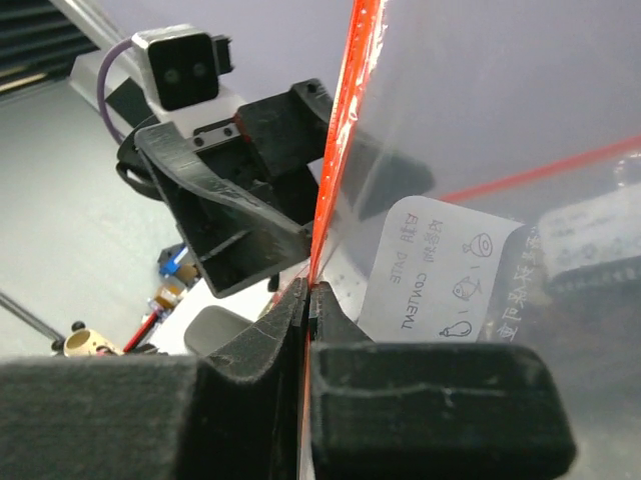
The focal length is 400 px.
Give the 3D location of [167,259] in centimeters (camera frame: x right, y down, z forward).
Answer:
(-125.2, 17.5, 306.7)

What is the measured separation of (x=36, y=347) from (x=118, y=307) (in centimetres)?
52.8

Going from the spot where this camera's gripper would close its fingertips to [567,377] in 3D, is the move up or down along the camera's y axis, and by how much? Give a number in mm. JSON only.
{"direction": "down", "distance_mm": 106}

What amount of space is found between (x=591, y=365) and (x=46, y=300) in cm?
318.2

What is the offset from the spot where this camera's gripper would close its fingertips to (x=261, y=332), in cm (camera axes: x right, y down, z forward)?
(-1.2, 0.5, -5.9)

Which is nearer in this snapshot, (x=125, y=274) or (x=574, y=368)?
(x=574, y=368)

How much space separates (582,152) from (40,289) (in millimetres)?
3231

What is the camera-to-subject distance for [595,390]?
33.7 cm

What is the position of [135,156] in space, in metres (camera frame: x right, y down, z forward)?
(-0.139, -0.058, 0.282)

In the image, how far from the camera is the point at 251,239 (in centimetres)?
19.4

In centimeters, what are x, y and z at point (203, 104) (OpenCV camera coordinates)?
(-8.2, -8.8, 25.9)

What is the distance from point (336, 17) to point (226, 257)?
428mm

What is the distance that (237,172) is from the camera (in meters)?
0.259

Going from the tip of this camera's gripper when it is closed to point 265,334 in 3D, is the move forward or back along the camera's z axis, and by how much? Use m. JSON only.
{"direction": "back", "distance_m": 0.061}

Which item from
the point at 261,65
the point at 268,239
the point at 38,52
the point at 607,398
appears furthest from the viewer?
the point at 38,52

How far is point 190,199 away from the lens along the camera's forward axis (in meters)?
0.217

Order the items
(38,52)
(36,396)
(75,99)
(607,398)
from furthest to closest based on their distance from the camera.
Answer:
(75,99) > (38,52) > (607,398) > (36,396)

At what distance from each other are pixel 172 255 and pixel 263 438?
3280mm

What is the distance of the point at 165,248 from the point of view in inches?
126.43

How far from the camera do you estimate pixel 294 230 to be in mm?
163

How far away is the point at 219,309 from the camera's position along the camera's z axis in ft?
9.288

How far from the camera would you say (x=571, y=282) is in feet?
1.023

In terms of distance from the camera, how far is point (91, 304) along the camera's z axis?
2.772 m

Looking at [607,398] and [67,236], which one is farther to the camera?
[67,236]

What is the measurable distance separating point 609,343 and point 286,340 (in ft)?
1.074

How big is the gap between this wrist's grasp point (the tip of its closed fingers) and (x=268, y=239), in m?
0.042

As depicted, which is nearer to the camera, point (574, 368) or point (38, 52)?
point (574, 368)
